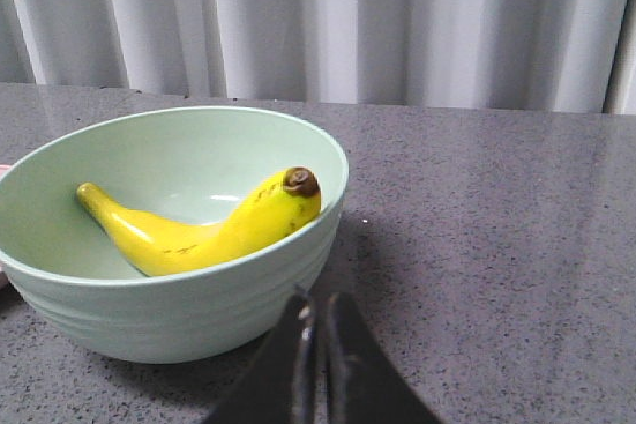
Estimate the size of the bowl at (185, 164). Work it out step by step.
Physical size ≈ 15.8 cm
Edge pixels: (2, 268), (341, 203)
Size in the image = sqrt((341 - 2)^2 + (268 - 203)^2) = 345 px
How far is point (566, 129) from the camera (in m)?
0.577
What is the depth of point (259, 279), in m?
0.256
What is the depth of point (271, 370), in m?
0.084
